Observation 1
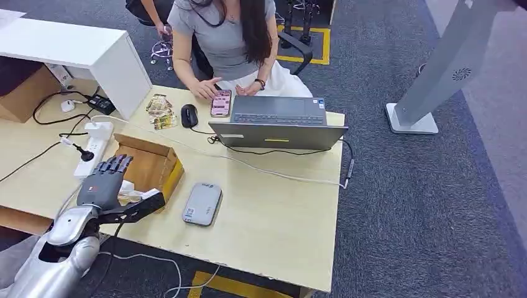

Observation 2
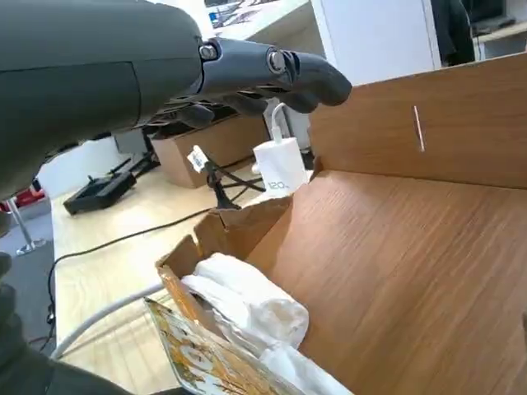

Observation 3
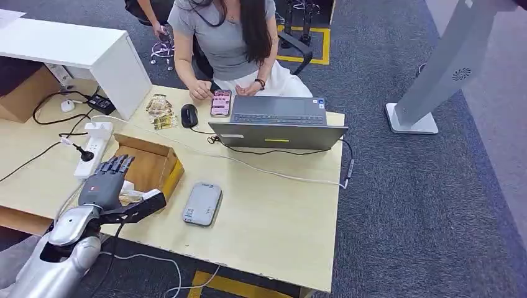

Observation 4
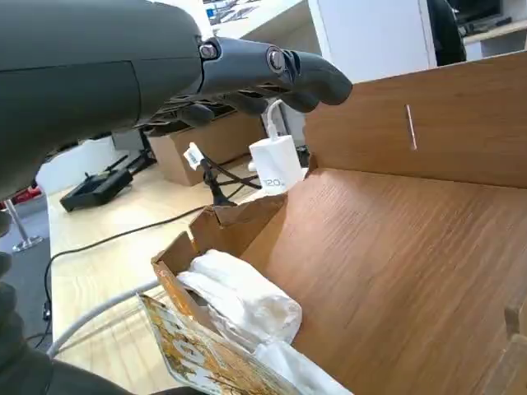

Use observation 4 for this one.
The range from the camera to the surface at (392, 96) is 7 in.
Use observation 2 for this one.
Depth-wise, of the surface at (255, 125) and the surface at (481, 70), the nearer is the surface at (481, 70).
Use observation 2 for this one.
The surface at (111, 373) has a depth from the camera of 9 in.
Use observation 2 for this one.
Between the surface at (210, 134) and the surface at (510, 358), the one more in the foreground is the surface at (510, 358).
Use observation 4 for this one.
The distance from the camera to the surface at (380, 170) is 8 in.
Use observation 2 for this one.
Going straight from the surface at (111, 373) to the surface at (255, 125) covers 24 in.
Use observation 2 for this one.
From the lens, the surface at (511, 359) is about 4 in away.
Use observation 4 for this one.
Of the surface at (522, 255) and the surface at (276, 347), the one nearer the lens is the surface at (522, 255).
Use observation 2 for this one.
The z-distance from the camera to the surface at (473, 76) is 6 in.
